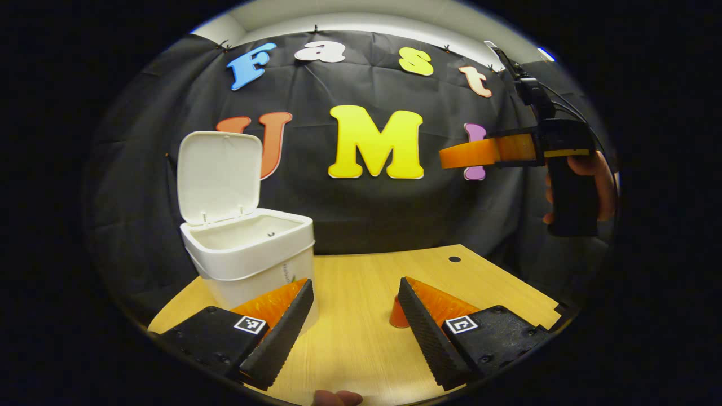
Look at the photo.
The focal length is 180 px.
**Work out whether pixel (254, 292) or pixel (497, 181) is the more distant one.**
pixel (497, 181)

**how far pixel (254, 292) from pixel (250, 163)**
about 30.2 centimetres

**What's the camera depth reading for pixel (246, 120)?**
about 50.1 centimetres

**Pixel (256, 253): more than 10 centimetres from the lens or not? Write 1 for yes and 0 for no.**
1

